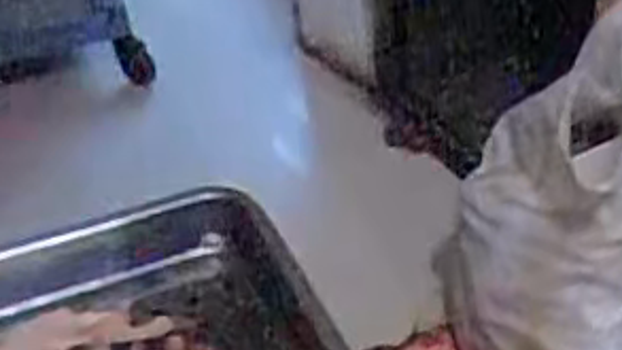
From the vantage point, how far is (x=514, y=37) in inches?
89.10

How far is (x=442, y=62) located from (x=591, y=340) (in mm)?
562

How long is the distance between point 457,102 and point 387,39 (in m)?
0.333

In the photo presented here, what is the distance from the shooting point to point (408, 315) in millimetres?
2622

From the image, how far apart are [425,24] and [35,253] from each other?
1110mm

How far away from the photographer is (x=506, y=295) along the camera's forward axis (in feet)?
5.435

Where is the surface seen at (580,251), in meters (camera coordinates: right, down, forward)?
(0.358, 0.101, 1.587)

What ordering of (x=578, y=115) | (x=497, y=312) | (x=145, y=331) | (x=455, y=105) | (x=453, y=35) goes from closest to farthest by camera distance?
(x=145, y=331)
(x=578, y=115)
(x=497, y=312)
(x=453, y=35)
(x=455, y=105)

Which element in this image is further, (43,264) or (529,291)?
(529,291)

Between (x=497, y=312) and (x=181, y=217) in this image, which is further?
(x=497, y=312)

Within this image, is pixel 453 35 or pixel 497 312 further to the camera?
pixel 453 35

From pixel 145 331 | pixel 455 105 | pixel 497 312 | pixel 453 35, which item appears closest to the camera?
pixel 145 331

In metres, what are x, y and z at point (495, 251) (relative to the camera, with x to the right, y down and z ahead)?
(0.254, 0.105, 1.646)

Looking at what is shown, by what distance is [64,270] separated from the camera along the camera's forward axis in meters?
0.879

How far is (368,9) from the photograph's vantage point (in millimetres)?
2286

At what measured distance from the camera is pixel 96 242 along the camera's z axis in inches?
34.14

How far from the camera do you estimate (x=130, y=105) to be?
95.82 inches

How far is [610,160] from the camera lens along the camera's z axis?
146.3cm

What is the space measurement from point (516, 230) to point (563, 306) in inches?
4.85

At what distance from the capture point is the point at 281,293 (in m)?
0.802

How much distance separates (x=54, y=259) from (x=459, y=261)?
894mm

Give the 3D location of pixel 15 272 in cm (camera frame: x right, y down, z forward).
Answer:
(-21.3, 7.1, 87.1)

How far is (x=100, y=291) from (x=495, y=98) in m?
1.447
